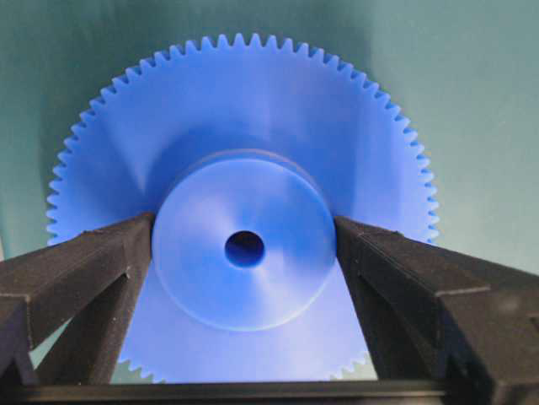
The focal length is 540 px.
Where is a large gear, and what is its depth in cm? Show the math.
Location: (253, 141)
Endpoints: (48, 211), (436, 204)
Span in pixels = sqrt((436 - 48)^2 + (211 - 204)^2) = 388 px
Physical span ≈ 12.1 cm
Distance = focal length * physical span / span in pixels = 540 * 12.1 / 388 = 16.8 cm
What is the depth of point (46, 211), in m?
0.180
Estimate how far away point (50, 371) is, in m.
0.125
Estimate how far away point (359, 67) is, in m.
0.171
